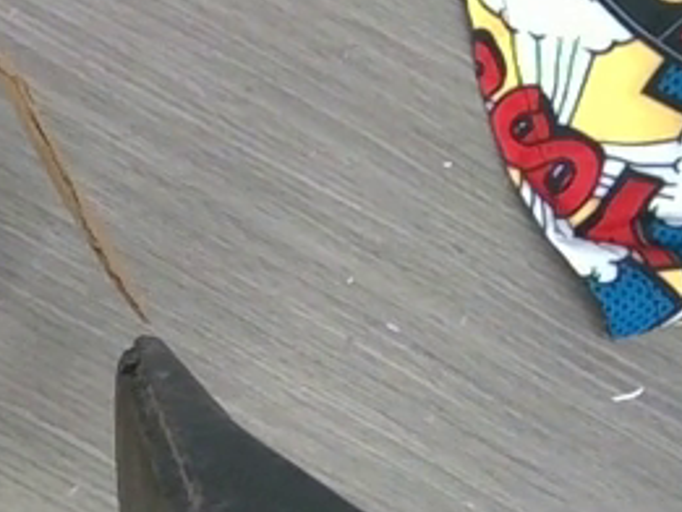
the spot at pixel (x=314, y=353) depth value:
39.9 cm
measured distance the spot at pixel (x=424, y=461) to the spot at pixel (x=395, y=479):
1.2 cm
lens-to-spot at pixel (x=395, y=479) distance:
40.1 cm
the spot at pixel (x=675, y=309) depth value:
42.7 cm
Euclidean the spot at pixel (x=675, y=309)–the spot at pixel (x=346, y=369):
11.5 cm
range the spot at pixel (x=544, y=84) to the spot at pixel (x=314, y=353):
13.5 cm
